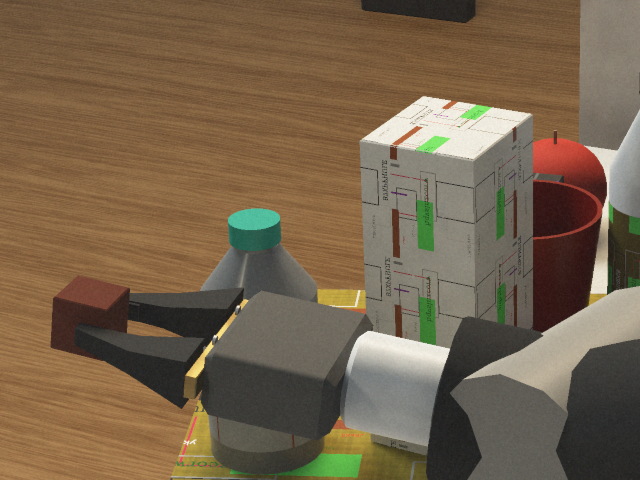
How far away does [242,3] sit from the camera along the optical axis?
4.728m

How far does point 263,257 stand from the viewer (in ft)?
3.823

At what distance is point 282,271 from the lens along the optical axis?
116.8 cm

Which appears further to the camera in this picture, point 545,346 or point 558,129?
point 558,129

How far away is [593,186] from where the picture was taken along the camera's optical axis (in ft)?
4.760

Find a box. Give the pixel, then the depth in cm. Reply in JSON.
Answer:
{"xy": [447, 222], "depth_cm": 113.9}

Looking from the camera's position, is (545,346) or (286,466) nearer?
(545,346)

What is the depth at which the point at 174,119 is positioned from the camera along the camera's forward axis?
4077 millimetres

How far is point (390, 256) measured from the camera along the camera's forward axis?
116.8cm

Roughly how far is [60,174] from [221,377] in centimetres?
295.2

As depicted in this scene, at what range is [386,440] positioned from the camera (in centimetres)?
122.3

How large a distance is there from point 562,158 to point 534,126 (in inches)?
99.57

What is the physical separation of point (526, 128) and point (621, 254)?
0.117 m

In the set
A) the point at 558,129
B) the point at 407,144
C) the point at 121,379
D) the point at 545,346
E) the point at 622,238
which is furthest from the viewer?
the point at 558,129

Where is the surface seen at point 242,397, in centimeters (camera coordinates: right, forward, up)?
(-3.5, 93.3, -7.2)

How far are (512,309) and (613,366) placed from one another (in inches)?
14.30

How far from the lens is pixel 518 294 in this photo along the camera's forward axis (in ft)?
3.944

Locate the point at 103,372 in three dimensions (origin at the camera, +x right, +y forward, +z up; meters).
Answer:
(-0.330, 3.125, -0.202)
